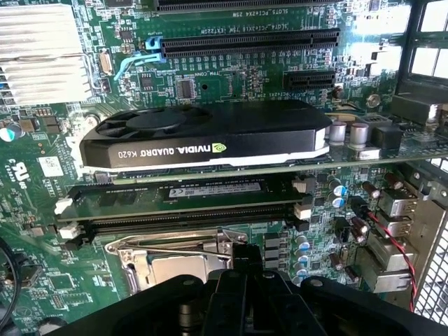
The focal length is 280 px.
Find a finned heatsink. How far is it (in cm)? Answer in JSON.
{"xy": [42, 52], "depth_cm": 13.2}
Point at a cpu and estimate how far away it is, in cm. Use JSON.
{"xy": [176, 269], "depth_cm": 20.1}
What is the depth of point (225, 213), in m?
0.19
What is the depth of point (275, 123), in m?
0.10
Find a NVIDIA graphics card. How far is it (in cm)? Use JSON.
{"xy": [203, 136], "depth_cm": 9.2}
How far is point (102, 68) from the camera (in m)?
0.14
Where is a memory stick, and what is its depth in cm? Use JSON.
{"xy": [188, 190], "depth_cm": 16.4}
